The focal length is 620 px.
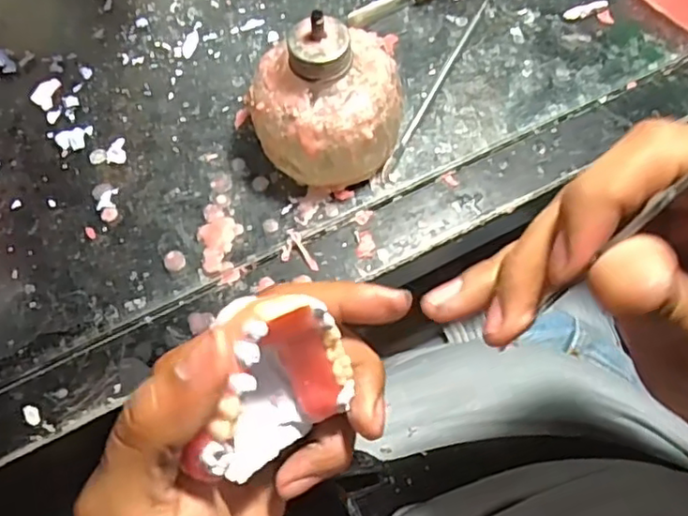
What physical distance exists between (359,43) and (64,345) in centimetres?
20.2

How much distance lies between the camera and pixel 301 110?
282 millimetres

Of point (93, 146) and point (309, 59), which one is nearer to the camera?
point (309, 59)

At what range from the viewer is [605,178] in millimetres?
174

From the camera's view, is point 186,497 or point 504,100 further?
point 504,100

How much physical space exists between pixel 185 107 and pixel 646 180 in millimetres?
257

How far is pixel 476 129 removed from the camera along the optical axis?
334 millimetres

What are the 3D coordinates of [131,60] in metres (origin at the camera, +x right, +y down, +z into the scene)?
(-0.126, -0.117, 0.360)

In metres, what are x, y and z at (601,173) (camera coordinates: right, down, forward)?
(0.074, -0.025, 0.175)

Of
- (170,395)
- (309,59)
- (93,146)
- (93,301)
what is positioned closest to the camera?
(170,395)

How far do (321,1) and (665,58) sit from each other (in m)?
0.206

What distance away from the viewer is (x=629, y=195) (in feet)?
0.564

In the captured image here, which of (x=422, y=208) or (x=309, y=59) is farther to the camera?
(x=422, y=208)

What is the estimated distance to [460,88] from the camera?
13.57 inches

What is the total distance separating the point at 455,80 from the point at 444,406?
0.182m

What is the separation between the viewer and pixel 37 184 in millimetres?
331

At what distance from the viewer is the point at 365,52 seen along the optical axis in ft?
0.954

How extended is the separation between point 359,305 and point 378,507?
0.397 feet

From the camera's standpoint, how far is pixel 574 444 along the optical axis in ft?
1.036

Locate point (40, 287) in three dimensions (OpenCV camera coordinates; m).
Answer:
(-0.151, 0.014, 0.309)

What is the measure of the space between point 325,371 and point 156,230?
0.140m

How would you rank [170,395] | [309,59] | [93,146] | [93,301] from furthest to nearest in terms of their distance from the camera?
[93,146] → [93,301] → [309,59] → [170,395]

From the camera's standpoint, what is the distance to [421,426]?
0.326m
